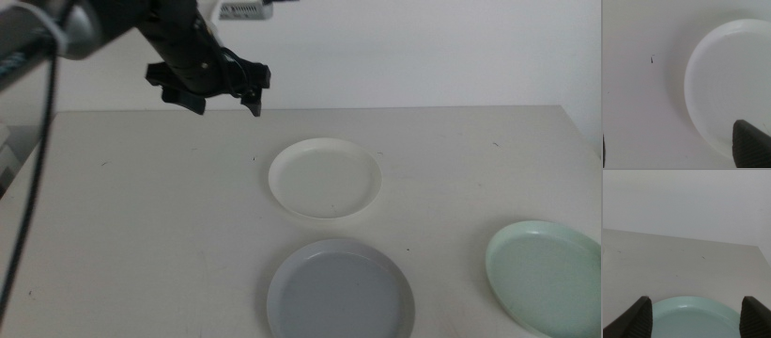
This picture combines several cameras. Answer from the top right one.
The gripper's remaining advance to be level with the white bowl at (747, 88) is 0.177 m.
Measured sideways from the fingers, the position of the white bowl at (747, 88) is 0.116 m right.
